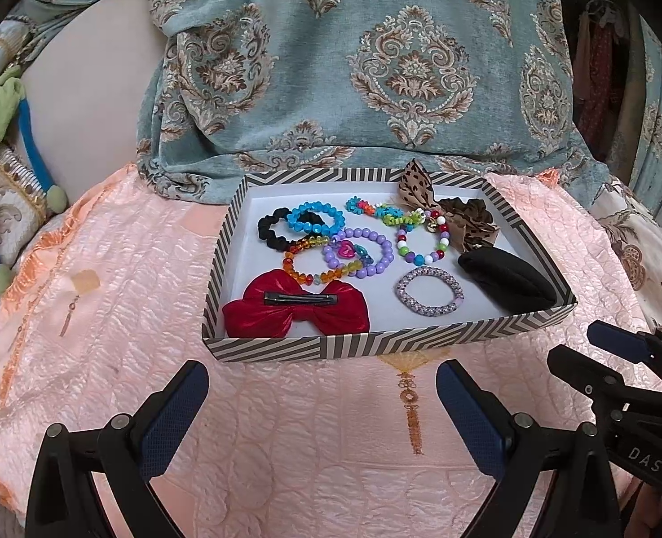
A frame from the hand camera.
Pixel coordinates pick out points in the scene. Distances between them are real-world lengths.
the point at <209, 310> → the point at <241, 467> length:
11 centimetres
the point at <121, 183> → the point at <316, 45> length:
41 centimetres
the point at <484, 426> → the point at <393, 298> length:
17 centimetres
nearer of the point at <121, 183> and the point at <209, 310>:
the point at <209, 310>
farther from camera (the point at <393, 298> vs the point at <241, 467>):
the point at <393, 298>
